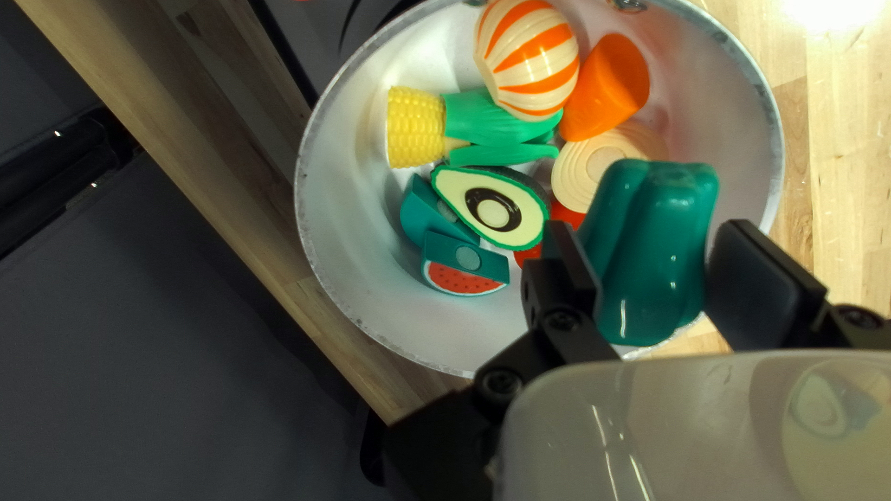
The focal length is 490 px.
left or right: which way does the pot located at (x=345, y=245) go to reach the green pepper?
Answer: Right.
The onion is where the pot located at (x=345, y=245) has to end up. Which way does it move, left or right?
Answer: Right.
Which way across the photo must the green pepper be dragged so that it reaches the melon slice? Answer right or left.
Answer: Left.
Up or down in the image: which way must the pot located at (x=345, y=245) move to reach the striped ball?
Answer: Up.
Getting the striped ball to the pot located at (x=345, y=245) means moving it which way on screen, right or left?
Answer: Left.
To reach the green pepper, which is stationary, would the melon slice move closer to the camera or farther from the camera?
Answer: Closer.
With the green pepper as the goal, is the required motion of the avocado to the left or to the right in the image?
Answer: Right.
If the onion were slid to the melon slice, which way would it move in the image, down or up?
Answer: Down.
